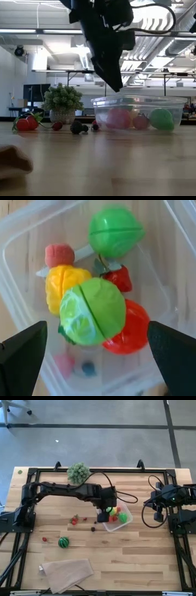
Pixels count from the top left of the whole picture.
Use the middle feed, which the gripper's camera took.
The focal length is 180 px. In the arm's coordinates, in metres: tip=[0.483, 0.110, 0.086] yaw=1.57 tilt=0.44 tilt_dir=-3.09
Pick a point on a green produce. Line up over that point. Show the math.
Green produce: pixel (92, 311)
Going straight down, the gripper lands at: (100, 329)
Gap right in the picture ~ -0.005 m
Gap up in the picture ~ 0.012 m
Picture right, in the arm's axes = (cos(yaw), sin(yaw)) = (cos(1.57), sin(1.57)) = (0.001, 1.000)
Picture up, in the arm's axes = (-sin(yaw), cos(yaw)) = (-1.000, 0.001)
Move = gap right * picture right + gap up * picture up = -0.005 * (0.001, 1.000) + 0.012 * (-1.000, 0.001) = (-0.012, -0.005) m
Target = tip + move = (0.483, 0.110) + (-0.012, -0.005) = (0.471, 0.105) m
Distance to move = sqrt((-0.012)**2 + (-0.005)**2) = 0.013 m
Lined up before the move (within 0.02 m)? 0.013 < 0.02, so yes
